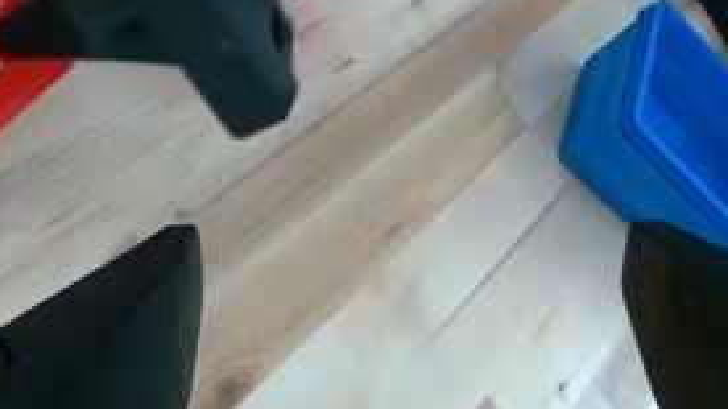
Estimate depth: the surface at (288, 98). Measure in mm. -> 215 mm
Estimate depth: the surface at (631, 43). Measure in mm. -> 548 mm
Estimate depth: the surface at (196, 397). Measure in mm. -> 357 mm
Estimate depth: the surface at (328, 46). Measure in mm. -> 452 mm
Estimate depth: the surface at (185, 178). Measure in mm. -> 378 mm
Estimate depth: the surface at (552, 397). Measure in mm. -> 493 mm
